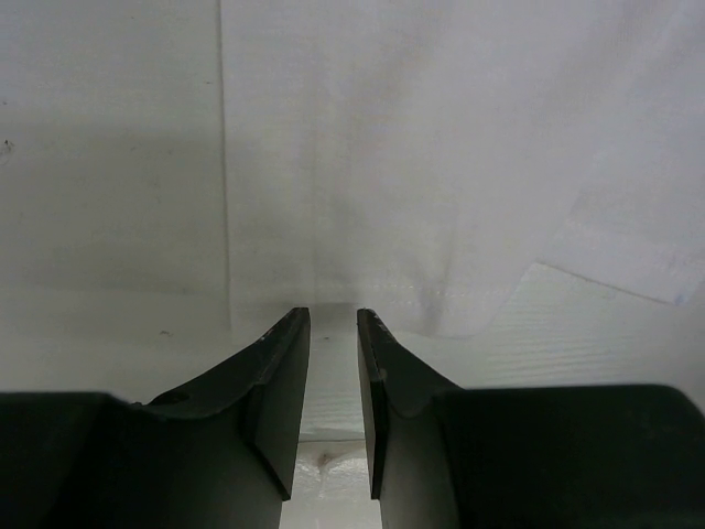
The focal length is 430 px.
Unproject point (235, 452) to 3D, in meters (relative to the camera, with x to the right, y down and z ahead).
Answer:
(-0.016, 0.026, 0.062)

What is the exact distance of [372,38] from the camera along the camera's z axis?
130mm

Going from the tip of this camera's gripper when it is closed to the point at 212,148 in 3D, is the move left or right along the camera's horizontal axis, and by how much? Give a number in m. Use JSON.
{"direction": "left", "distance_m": 0.037}

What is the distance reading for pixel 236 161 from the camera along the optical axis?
137 millimetres

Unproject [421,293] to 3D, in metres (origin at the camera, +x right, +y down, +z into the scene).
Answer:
(0.030, 0.009, 0.168)

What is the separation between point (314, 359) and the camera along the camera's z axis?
171mm

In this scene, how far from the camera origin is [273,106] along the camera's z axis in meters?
0.133

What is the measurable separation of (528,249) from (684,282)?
84 millimetres

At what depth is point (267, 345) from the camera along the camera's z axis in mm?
107

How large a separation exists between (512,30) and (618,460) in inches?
5.67

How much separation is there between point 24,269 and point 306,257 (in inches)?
3.63

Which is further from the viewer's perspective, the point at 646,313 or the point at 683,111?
the point at 646,313

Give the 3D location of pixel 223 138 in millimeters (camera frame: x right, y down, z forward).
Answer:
(-38, -41, 134)

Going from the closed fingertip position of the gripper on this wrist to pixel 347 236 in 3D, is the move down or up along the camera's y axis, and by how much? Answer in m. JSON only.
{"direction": "up", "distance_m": 0.029}

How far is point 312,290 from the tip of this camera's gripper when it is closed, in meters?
0.015

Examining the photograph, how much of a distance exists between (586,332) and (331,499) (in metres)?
0.139

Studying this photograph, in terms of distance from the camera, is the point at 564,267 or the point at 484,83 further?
the point at 564,267

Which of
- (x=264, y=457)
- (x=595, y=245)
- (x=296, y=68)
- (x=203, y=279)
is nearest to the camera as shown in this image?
(x=264, y=457)

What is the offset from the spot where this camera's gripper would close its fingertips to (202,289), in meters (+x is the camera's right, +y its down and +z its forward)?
(-0.046, -0.010, 0.002)

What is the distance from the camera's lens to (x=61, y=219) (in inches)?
5.30

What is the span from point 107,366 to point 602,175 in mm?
199

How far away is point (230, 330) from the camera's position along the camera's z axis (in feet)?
0.524

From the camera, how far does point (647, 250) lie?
0.589 feet

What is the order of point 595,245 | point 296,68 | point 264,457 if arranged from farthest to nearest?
point 595,245 → point 296,68 → point 264,457

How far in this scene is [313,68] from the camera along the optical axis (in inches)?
5.15

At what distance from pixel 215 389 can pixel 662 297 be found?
20.1cm

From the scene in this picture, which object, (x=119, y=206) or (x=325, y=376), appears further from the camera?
(x=325, y=376)
